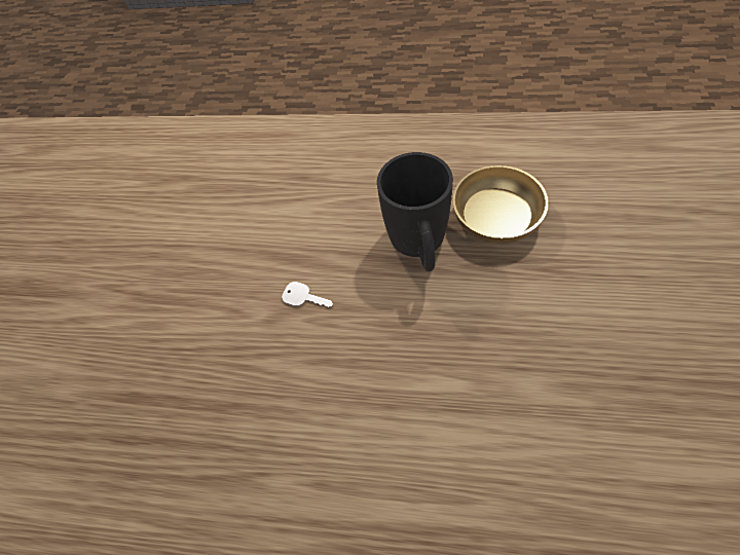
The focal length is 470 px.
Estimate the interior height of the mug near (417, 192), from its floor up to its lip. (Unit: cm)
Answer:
8.4 centimetres
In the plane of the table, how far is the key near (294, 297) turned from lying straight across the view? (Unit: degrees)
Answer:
21 degrees
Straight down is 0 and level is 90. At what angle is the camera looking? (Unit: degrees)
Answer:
31 degrees
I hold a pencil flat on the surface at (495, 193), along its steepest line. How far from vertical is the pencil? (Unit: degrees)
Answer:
89 degrees
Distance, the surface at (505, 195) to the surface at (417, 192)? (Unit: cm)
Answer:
10.0 centimetres
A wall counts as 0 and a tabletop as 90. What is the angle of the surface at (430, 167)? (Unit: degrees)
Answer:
1 degree
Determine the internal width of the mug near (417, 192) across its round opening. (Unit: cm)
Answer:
6.3 centimetres
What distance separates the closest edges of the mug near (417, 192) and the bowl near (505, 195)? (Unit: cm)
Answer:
0.8 centimetres
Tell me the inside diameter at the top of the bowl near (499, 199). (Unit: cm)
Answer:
9.1 centimetres
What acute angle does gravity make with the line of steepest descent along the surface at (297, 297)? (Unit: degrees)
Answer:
89 degrees
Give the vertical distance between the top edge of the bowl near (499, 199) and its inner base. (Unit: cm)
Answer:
2.2 centimetres
